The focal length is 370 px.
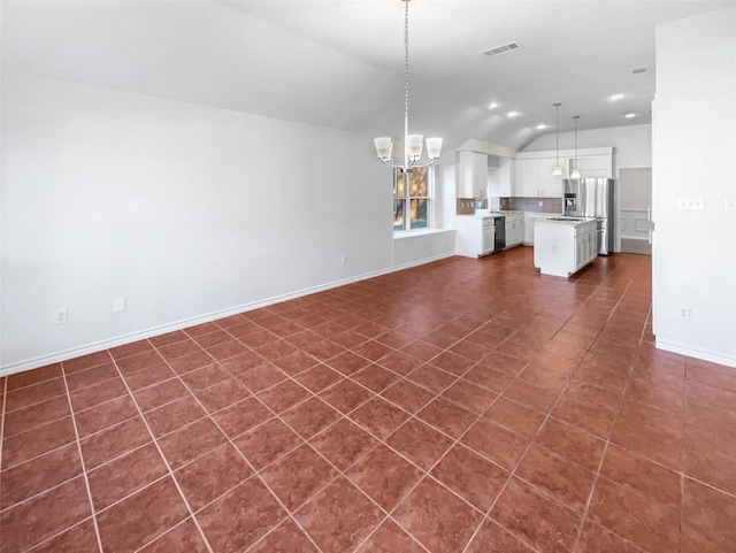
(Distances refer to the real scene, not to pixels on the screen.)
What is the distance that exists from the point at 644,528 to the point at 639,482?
316 mm

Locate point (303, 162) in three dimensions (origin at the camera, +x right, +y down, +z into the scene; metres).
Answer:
(-0.93, -1.63, 5.25)

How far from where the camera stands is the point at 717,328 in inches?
124

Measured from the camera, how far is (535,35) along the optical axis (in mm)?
3678

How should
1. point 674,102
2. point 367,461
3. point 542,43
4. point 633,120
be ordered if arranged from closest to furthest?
point 367,461 < point 674,102 < point 542,43 < point 633,120

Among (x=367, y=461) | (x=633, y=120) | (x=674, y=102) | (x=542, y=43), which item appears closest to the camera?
(x=367, y=461)

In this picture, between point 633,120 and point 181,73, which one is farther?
point 633,120

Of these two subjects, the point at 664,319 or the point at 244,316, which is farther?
the point at 244,316

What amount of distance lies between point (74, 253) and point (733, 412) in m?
5.41

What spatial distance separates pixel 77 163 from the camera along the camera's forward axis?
3363 mm

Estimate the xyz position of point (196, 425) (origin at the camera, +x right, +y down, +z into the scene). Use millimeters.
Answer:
(-1142, 993, 2436)

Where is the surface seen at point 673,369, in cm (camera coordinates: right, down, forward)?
(255, 78, 306)

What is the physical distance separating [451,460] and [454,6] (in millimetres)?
3442

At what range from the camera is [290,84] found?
169 inches

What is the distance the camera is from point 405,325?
420cm

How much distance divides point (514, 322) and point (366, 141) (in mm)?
3800

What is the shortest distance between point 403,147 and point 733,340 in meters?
5.30

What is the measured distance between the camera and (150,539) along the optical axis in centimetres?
162

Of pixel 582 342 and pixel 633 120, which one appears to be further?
pixel 633 120

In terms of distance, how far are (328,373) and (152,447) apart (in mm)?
1342

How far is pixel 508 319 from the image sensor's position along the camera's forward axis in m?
4.32

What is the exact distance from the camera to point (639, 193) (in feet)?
28.3

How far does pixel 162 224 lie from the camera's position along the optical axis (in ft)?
13.0
